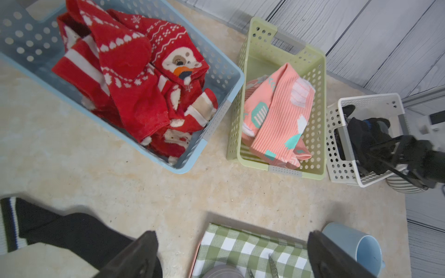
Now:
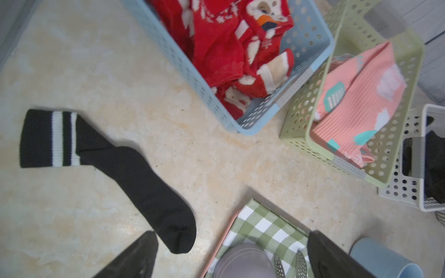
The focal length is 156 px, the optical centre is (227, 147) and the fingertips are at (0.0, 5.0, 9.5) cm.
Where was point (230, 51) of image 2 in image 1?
[153, 105]
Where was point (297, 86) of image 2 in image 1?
[219, 118]
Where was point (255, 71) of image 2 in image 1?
[182, 113]
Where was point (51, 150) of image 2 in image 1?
out of view
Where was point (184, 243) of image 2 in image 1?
out of view
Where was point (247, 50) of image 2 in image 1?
[170, 99]
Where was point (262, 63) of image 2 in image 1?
[189, 104]
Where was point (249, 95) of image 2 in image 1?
[188, 131]
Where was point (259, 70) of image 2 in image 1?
[187, 111]
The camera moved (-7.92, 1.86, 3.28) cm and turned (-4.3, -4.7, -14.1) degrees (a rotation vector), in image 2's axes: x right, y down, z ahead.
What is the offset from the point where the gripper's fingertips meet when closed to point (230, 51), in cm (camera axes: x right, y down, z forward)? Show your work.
Same point in image 1: (153, 105)
Lens distortion: small
Corrected for the turn = (153, 105) rotated by (4.3, 4.7, 14.1) degrees = (180, 79)
Disparity in x = 180 - 230 = -50 px
Pixels from centre = 180 - 227 = -47 px
Depth = (focal length × move right - pixels from centre × move ahead) / disparity = (156 × (-7.92) - (-47) × 3.28) / (-50) = (-1235.52 - (-154.16)) / (-50) = -1081.36 / (-50) = 21.6 cm
Right of the camera ≈ 0.3 cm
Down from the camera ≈ -12.4 cm
Offset = (right, down, depth) - fingertips = (0.3, -12.4, 21.6) - (0.0, 5.0, 9.5) = (0.3, -17.4, 12.1) cm
Would closing now pinch that exact spot? no
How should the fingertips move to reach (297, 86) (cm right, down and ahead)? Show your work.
Same point in image 1: (219, 118)
Lens distortion: small
Corrected for the turn = (219, 118) rotated by (4.3, 4.7, 14.1) degrees = (241, 106)
Disparity in x = 241 - 297 = -56 px
Pixels from centre = 241 - 227 = 14 px
Depth = (focal length × move right - pixels from centre × move ahead) / disparity = (156 × (-7.92) - 14 × 3.28) / (-56) = (-1235.52 - 45.92) / (-56) = -1281.44 / (-56) = 22.9 cm
Right of the camera ≈ 10.3 cm
Down from the camera ≈ -8.4 cm
Offset = (right, down, depth) - fingertips = (10.3, -8.4, 22.9) - (0.0, 5.0, 9.5) = (10.3, -13.4, 13.4) cm
Would closing now pinch that exact spot? no
